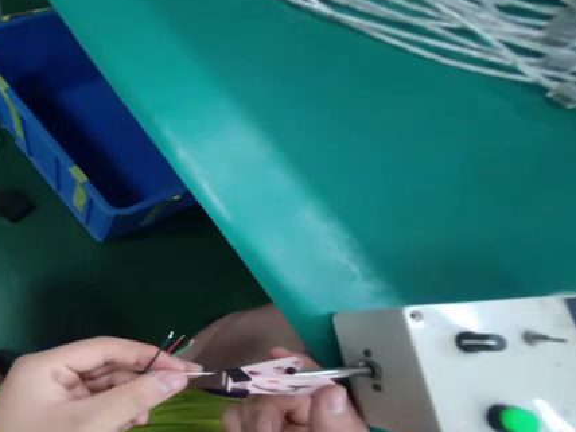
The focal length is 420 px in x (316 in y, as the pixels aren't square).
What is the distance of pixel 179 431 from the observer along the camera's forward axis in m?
0.40

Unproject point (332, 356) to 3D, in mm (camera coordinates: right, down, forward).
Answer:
(28, 119, 293)

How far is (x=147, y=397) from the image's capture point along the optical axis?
0.20 meters

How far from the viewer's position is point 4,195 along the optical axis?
856 millimetres

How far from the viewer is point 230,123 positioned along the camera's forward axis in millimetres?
330

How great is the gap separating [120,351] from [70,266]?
0.80 m

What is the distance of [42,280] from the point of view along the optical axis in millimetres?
864

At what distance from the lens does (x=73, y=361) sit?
19.7cm

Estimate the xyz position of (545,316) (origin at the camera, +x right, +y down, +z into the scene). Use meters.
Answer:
(0.130, 0.075, 0.296)

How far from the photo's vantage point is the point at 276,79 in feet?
1.21

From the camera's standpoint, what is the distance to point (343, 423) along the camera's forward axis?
22.8 cm

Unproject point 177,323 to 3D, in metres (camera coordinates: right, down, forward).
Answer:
(-0.243, 0.334, 0.970)

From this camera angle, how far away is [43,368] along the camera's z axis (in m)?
0.19
